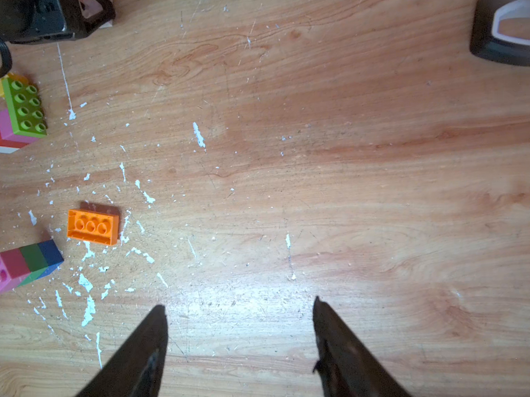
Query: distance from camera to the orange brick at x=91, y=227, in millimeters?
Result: 280 millimeters
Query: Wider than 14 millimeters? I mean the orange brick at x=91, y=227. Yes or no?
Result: Yes
